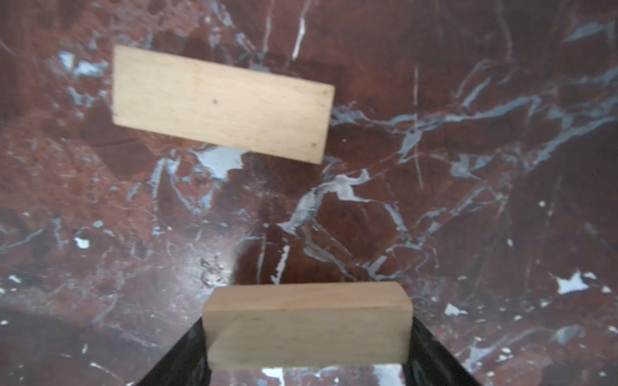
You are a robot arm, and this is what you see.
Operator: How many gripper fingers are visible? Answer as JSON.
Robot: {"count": 2}
Operator: Say the depth of the tan bar near (307, 327).
Robot: Approximately 3.2 in
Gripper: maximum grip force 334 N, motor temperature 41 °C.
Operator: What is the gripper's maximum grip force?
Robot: The gripper's maximum grip force is 334 N.
Operator: How much farther away does point (108, 323) sit than point (160, 107)?
Robot: Approximately 1.3 in
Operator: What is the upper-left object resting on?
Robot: The light wooden block is resting on a dark red surface with pale marbled veins.
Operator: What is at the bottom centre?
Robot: A light wooden block
